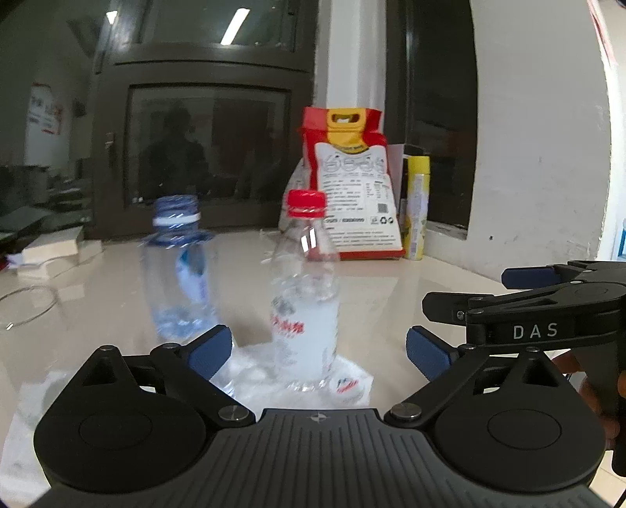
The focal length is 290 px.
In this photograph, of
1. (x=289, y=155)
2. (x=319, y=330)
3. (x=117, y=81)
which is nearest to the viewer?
(x=319, y=330)

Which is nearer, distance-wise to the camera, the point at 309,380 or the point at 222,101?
the point at 309,380

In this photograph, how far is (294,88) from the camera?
854mm

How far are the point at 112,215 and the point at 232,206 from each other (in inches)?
15.18

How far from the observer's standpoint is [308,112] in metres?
0.699

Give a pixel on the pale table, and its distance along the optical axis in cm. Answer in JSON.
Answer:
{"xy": [411, 289], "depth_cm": 50.2}

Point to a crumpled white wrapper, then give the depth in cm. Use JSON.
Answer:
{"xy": [344, 381], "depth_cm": 23.7}

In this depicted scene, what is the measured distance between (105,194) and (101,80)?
35.4 cm

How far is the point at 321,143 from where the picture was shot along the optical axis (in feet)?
2.113

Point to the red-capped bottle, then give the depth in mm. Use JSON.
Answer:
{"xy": [305, 305], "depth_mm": 225}

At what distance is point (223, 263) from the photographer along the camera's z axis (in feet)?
1.976

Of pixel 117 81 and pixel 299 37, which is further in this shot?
pixel 299 37

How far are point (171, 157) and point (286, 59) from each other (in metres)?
0.487

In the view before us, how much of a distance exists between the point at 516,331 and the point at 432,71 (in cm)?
83.8

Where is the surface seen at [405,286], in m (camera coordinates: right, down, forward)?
(0.150, 0.050, 0.512)

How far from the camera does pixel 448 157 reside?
682 millimetres

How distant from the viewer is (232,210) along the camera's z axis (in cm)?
88.7

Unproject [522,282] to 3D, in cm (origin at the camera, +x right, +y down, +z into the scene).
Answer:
(17.0, 2.0, 20.6)

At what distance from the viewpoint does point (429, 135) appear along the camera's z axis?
73.2cm

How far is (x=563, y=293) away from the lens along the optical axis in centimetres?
10.5
